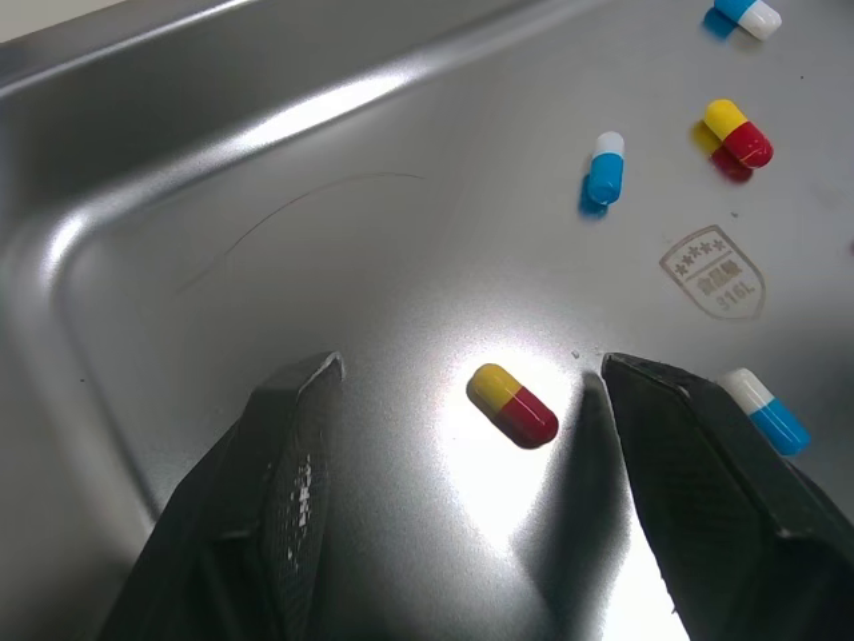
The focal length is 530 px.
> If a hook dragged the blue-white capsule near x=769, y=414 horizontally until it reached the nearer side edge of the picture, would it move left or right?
right
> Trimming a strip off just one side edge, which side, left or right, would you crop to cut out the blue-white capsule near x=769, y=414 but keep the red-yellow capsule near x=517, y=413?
right
